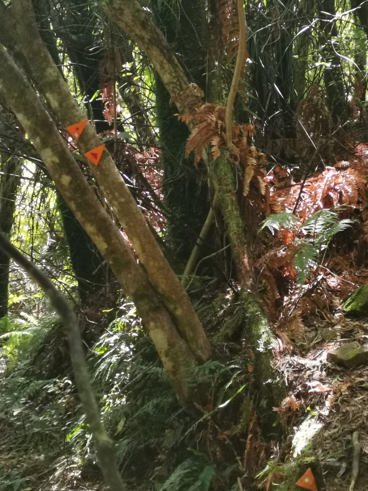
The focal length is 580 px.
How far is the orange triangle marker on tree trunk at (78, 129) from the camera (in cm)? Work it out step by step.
Edge pixels: (66, 129), (88, 120)
True span ≈ 16.2 cm
Span in pixels = √((88 − 66)² + (129 − 120)²) = 24 px
Distance = focal length × true span / span in pixels = 580 × 16.2 / 24 = 391.5 cm
